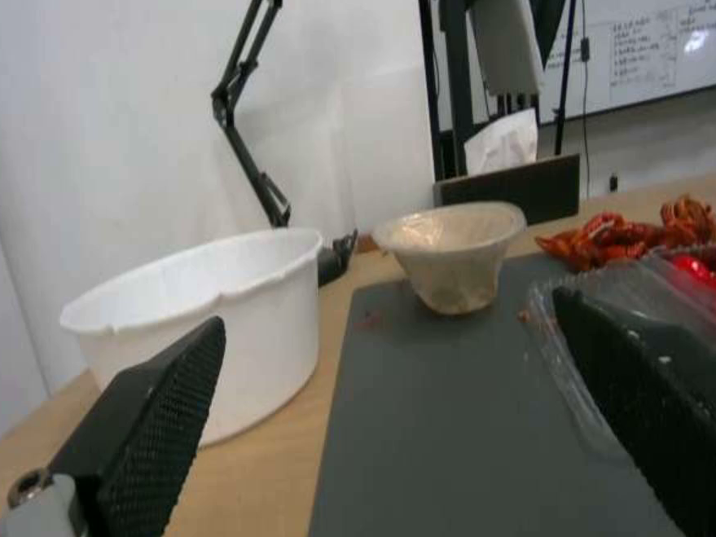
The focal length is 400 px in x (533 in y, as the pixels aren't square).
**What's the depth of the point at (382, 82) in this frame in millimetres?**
697

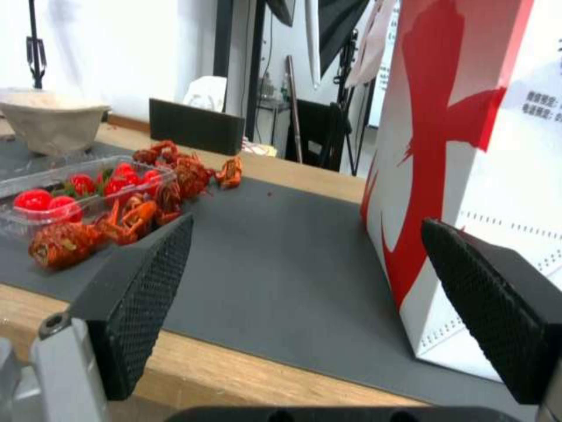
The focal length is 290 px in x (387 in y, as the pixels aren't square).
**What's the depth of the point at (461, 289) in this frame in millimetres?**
99

